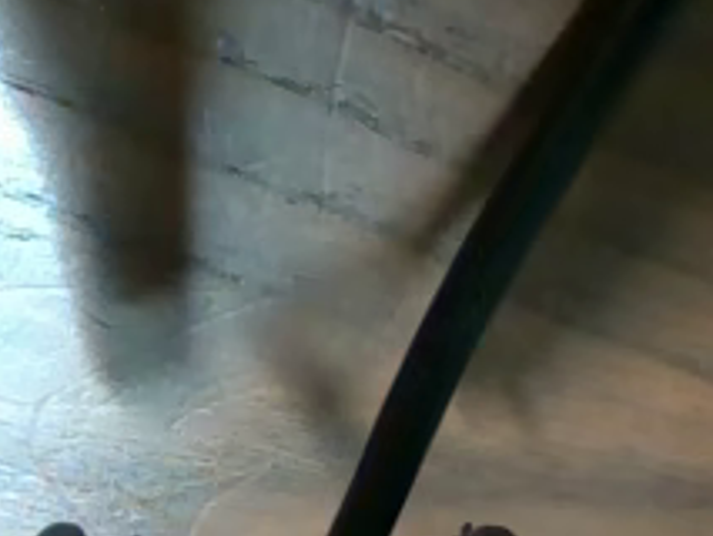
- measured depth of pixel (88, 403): 10.2 centimetres.
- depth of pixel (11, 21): 7.0 centimetres.
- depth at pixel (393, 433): 10.1 centimetres.
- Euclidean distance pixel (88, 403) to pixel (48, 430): 0.6 centimetres.
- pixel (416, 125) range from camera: 7.9 centimetres.
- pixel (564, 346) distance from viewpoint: 10.0 centimetres.
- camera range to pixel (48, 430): 10.5 centimetres.
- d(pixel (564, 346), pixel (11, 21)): 5.6 centimetres.
